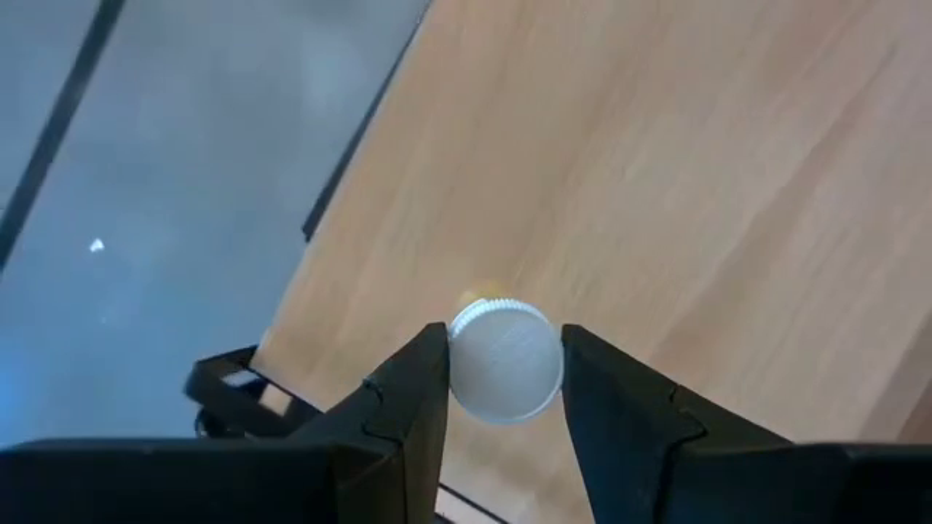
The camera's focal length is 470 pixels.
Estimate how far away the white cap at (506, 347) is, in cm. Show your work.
True size ≈ 2.5 cm
Opposite edges: (506, 299), (506, 422)
Apparent size = 422 − 299 = 123 px
Distance from the camera = focal length × true size ÷ apparent size = 470 × 2.5 ÷ 123 = 9.6 cm
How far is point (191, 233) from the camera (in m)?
1.31
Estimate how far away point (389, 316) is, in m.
0.17
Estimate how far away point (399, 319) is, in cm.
17.1
